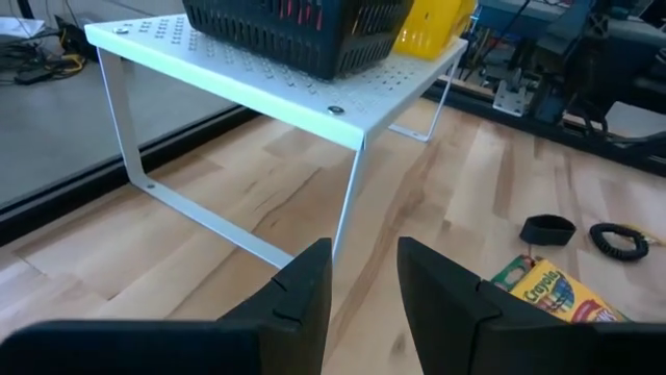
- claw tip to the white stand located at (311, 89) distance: 12.2 centimetres
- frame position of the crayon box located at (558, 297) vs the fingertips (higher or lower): lower
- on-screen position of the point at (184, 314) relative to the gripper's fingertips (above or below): below
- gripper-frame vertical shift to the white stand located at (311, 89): up: 4.4 centimetres
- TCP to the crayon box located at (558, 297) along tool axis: 12.6 centimetres
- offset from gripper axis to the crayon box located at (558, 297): right: 16.7 centimetres, down: 11.6 centimetres
